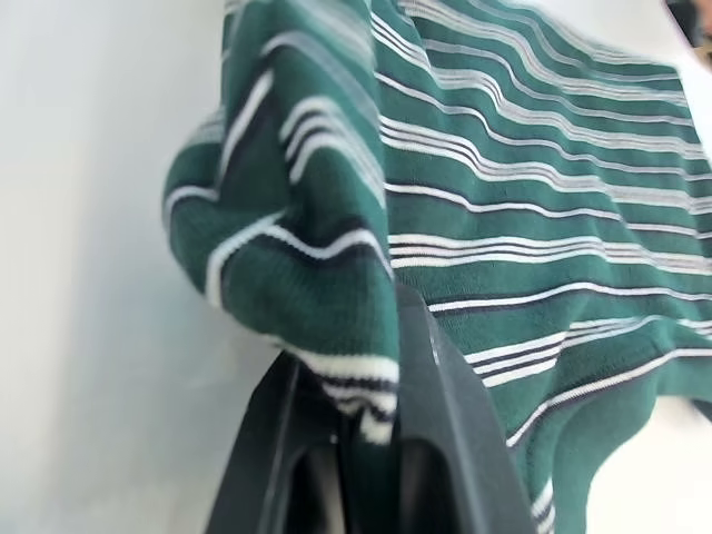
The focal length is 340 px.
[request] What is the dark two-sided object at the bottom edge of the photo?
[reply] The gripper's jaws
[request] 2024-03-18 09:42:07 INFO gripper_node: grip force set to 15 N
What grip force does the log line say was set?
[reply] 15 N
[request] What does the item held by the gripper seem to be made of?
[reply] It seems to be made of soft knitted fabric.
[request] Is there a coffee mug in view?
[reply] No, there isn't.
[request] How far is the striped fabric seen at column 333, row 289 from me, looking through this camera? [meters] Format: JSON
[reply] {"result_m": 0.058}
